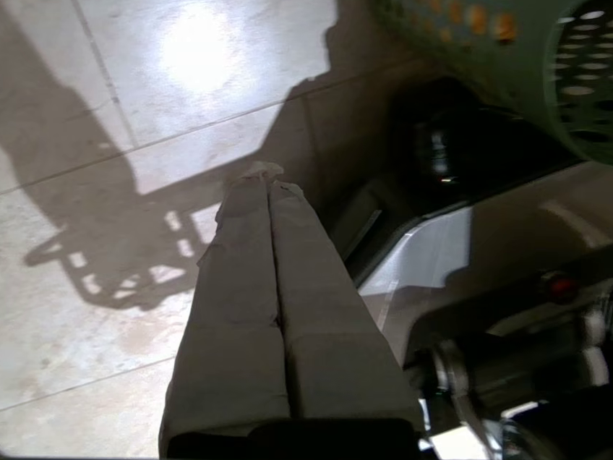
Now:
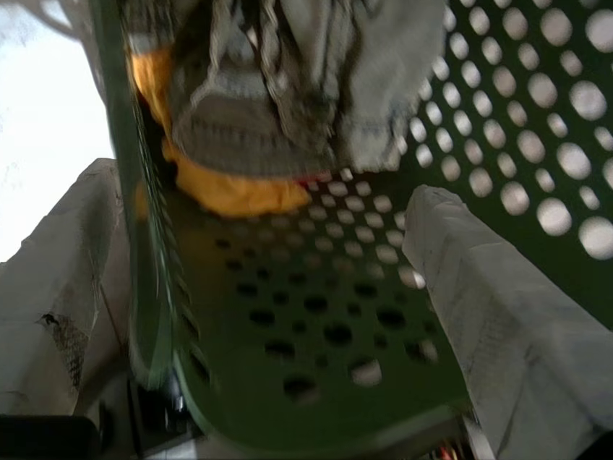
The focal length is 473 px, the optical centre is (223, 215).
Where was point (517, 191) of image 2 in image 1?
out of view
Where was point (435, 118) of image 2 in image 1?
out of view
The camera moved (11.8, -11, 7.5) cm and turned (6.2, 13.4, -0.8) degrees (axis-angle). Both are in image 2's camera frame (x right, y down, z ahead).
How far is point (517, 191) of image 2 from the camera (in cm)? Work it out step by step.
In image 1: out of view, so can't triangulate
Estimated depth ≈ 33.7 cm
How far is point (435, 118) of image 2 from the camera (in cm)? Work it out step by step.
In image 1: out of view, so can't triangulate
Estimated depth ≈ 39.3 cm
